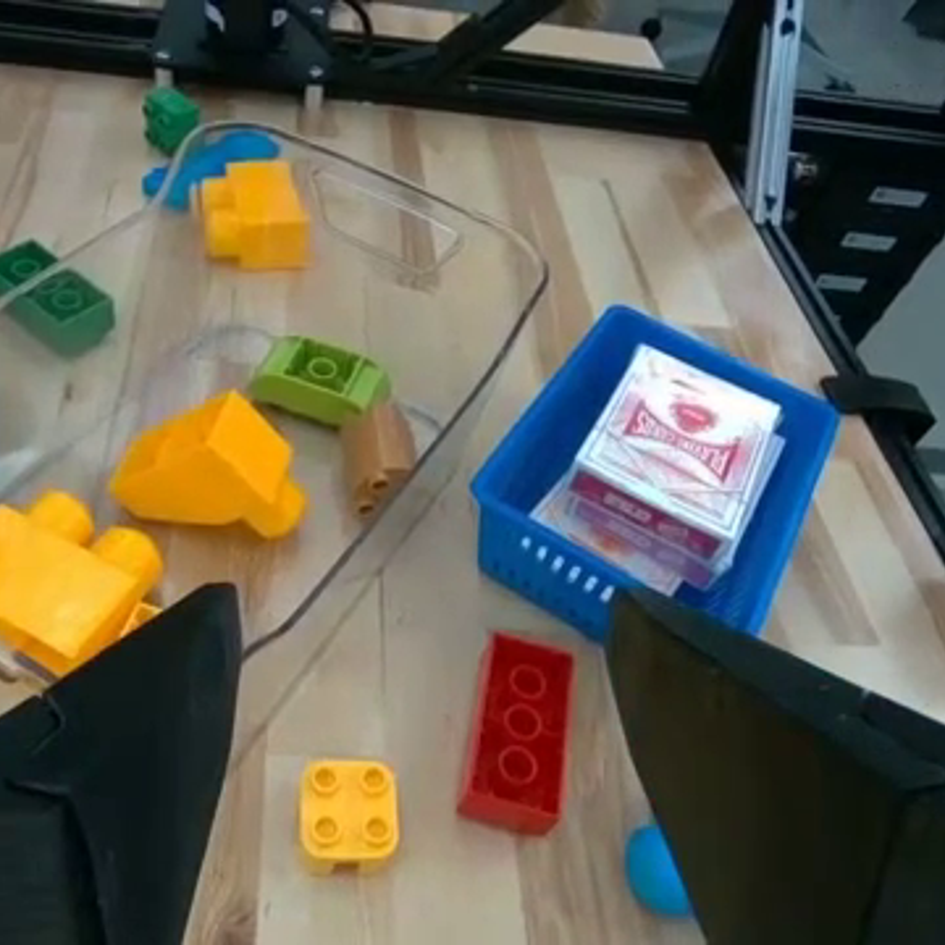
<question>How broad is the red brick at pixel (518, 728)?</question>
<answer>approximately 33 mm</answer>
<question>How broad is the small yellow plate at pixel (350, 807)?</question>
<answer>approximately 32 mm</answer>
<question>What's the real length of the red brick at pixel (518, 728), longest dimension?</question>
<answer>approximately 67 mm</answer>
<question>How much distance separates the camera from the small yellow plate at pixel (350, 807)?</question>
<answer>approximately 276 mm</answer>
